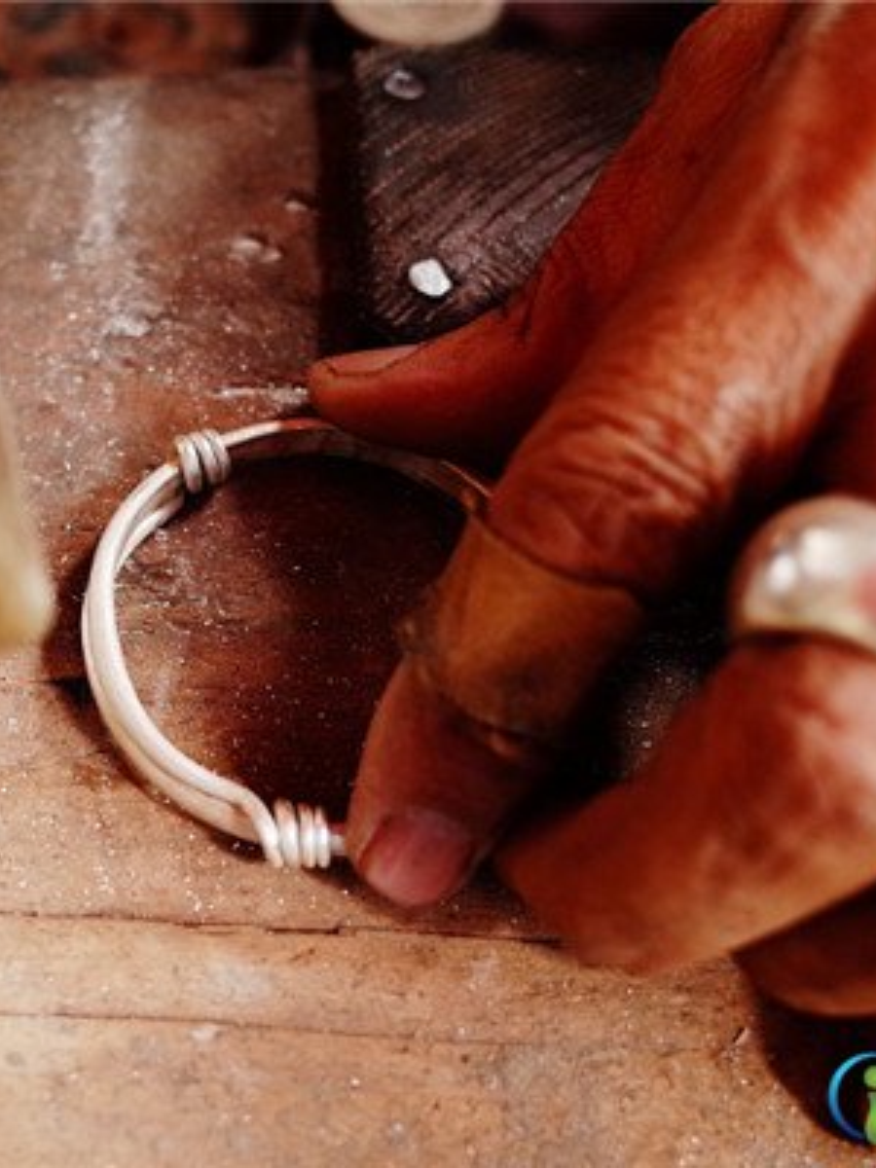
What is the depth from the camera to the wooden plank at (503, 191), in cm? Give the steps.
Edges: (350, 81), (657, 81)
Real span across the line of sight: about 3.3 cm
Span in the image = 657 - 350 = 307 px
Focal length: about 2920 px
Depth = focal length * real span / span in the image = 2920 * 3.3 / 307 = 31.4 cm
